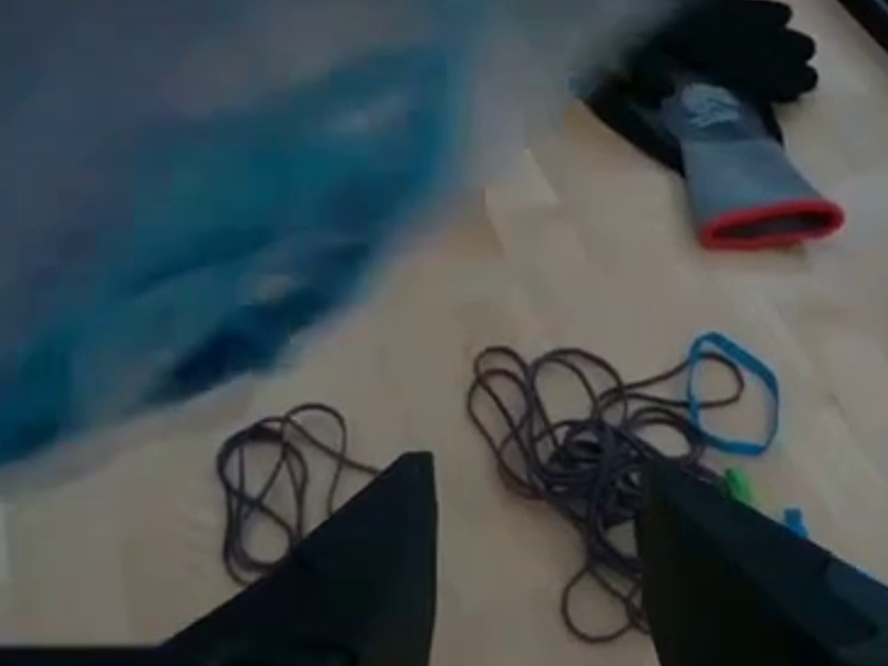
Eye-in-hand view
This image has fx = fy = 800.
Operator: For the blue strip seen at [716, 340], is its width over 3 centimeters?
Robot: yes
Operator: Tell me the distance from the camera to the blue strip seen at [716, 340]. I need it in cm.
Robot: 41.3 centimeters
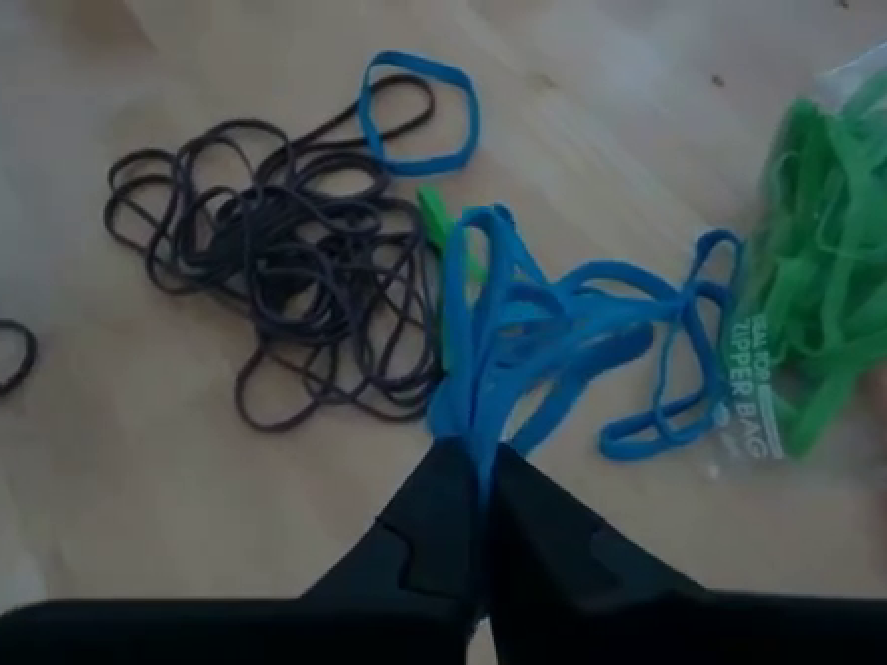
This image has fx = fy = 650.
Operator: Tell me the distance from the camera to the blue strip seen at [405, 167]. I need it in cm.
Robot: 25.5 centimeters
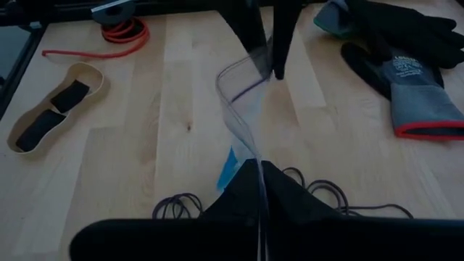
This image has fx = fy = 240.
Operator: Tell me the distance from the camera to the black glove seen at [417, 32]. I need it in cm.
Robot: 32.7 centimeters
